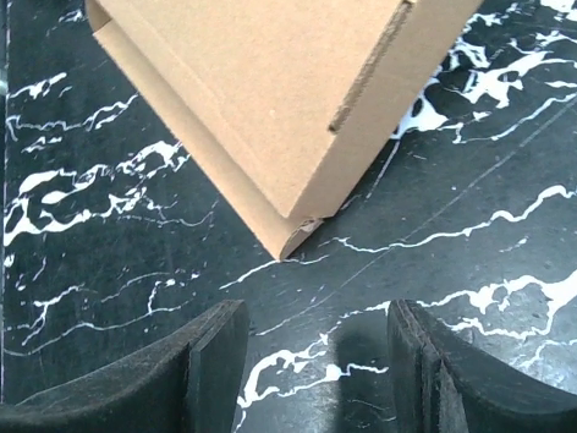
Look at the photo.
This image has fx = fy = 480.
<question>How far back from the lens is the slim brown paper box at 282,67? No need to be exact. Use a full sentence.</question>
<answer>The z-distance from the camera to the slim brown paper box at 282,67 is 18 centimetres.</answer>
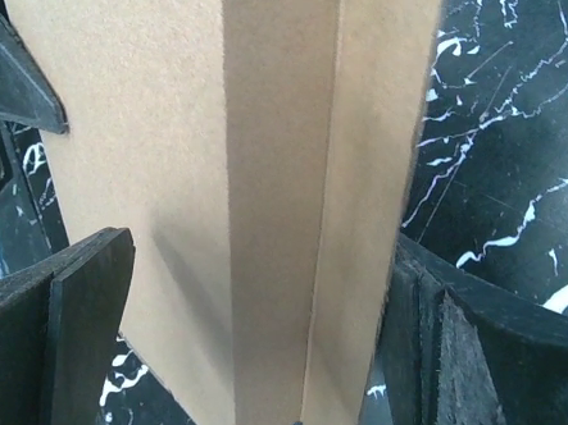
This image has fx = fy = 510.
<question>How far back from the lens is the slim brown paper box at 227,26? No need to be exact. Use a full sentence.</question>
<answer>The z-distance from the camera to the slim brown paper box at 227,26 is 10 centimetres.</answer>
